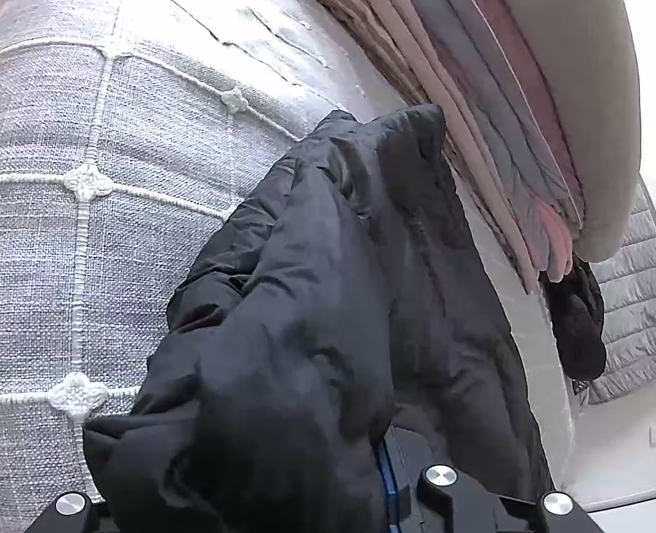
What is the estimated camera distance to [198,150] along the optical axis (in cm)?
17.4

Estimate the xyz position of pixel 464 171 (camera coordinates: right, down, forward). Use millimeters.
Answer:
(229, -161, 623)

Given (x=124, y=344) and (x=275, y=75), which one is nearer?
(x=124, y=344)

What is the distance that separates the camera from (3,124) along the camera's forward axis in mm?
105

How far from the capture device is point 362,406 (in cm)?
8.8

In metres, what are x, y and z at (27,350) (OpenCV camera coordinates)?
(-0.091, 0.023, 0.092)

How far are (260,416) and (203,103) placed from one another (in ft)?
0.567

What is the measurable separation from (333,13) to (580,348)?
1236 mm

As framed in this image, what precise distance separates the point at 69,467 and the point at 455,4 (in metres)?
0.643

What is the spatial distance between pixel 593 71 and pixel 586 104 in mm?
69

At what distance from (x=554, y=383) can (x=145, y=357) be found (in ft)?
3.530

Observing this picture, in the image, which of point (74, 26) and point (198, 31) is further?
point (198, 31)

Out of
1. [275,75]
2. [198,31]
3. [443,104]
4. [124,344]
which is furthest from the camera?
[443,104]

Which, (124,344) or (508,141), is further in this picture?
(508,141)

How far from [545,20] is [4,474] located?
718 millimetres

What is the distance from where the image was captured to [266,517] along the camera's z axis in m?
0.062

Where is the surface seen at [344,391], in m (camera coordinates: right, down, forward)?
(0.004, 0.028, 0.087)

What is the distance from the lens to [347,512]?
0.067m

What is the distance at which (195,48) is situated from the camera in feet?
0.640

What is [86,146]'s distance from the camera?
12.5 cm

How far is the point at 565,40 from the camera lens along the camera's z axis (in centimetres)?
46.0

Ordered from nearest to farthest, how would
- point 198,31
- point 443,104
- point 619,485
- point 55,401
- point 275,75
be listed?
point 55,401 → point 198,31 → point 275,75 → point 443,104 → point 619,485

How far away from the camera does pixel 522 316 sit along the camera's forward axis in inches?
27.96
